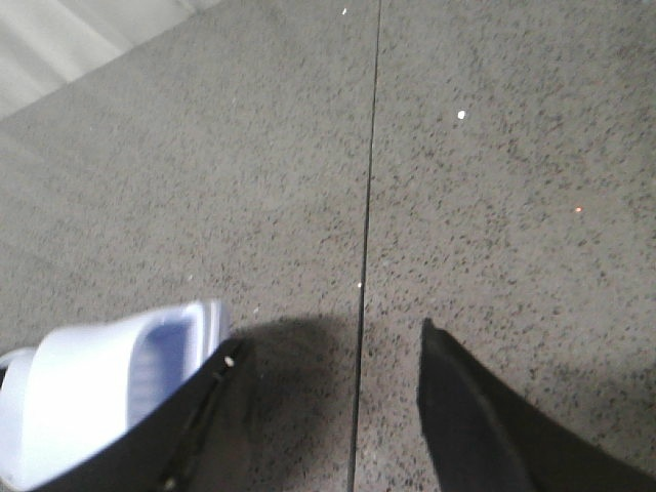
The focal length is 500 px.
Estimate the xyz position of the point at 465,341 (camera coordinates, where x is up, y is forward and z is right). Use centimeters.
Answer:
(-5.3, 25.1, 7.0)

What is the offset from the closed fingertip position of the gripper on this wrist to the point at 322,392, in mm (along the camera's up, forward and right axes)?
(-55, 162, -4)

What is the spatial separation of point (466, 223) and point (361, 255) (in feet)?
0.217

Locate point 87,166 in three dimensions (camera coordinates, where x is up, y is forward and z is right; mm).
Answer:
(77, 582, -271)

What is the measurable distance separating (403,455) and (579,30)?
10.51 inches

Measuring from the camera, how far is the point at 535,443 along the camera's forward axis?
70mm

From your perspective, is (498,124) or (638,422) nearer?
(638,422)

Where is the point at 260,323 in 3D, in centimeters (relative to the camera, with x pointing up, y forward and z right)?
(-5.8, 32.6, -4.1)

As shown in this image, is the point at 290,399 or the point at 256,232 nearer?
the point at 290,399

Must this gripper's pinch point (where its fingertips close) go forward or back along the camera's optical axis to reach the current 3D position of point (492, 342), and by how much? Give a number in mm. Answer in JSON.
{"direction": "forward", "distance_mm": 127}

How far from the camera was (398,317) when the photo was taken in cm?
27.7

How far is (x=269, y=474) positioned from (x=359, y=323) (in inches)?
3.66

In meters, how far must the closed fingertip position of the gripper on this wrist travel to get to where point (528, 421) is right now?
0.049

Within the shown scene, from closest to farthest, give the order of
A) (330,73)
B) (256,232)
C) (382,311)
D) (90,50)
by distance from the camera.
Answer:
(382,311), (256,232), (330,73), (90,50)

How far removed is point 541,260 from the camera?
251 millimetres

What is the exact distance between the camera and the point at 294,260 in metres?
0.338

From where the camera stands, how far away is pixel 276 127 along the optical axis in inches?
16.82

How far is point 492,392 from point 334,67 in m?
0.382

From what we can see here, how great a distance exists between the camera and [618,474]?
6.2 centimetres

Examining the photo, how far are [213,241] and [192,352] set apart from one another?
0.161 m

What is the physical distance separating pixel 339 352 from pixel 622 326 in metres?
0.139

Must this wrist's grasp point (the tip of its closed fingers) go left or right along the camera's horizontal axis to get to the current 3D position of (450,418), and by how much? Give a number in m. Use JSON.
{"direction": "right", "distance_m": 0.018}

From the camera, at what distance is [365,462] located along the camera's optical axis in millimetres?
247

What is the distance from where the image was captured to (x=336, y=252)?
323mm

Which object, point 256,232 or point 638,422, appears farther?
point 256,232

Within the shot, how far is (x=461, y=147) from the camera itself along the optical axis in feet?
1.027

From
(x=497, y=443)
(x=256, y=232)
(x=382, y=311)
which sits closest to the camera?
(x=497, y=443)
